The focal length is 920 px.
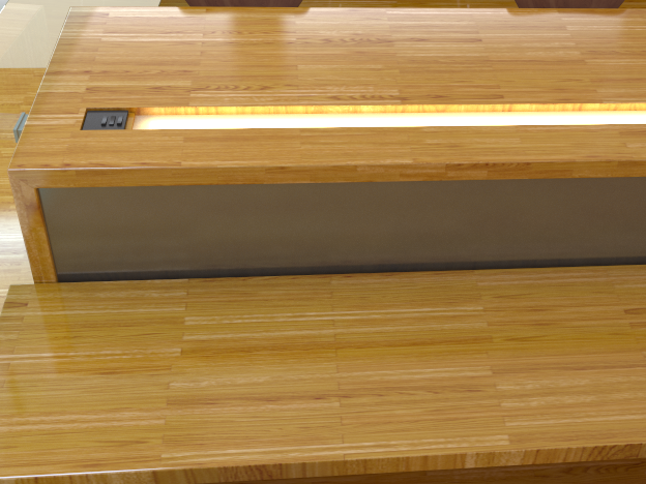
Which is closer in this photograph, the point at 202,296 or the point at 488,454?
the point at 488,454

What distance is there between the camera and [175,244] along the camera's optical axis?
82.6 inches

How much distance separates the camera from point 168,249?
6.92 ft

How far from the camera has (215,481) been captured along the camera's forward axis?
5.84ft

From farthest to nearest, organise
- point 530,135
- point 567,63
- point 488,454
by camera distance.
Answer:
point 567,63, point 530,135, point 488,454

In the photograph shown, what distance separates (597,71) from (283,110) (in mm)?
818

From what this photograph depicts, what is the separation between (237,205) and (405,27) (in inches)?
30.4

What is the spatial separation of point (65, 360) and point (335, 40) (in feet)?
3.43

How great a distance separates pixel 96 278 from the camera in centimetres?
215

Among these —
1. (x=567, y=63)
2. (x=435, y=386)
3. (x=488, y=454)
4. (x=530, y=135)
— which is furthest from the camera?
(x=567, y=63)

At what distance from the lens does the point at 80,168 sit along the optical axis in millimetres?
1943

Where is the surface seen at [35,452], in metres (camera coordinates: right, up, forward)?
(-0.53, -0.39, 1.78)

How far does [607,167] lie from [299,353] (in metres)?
0.79

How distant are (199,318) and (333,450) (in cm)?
46

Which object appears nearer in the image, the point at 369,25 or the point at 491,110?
the point at 491,110

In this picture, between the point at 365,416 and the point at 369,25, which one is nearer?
the point at 365,416

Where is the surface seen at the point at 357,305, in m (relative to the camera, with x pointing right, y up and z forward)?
(0.08, -0.14, 2.08)

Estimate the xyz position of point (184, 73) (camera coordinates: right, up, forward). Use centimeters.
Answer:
(-33, 41, 224)

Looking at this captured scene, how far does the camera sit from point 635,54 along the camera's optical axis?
7.75ft

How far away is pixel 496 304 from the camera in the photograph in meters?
2.08

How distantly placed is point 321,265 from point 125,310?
448 mm

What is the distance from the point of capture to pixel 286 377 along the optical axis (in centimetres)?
192

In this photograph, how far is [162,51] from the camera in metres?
2.33
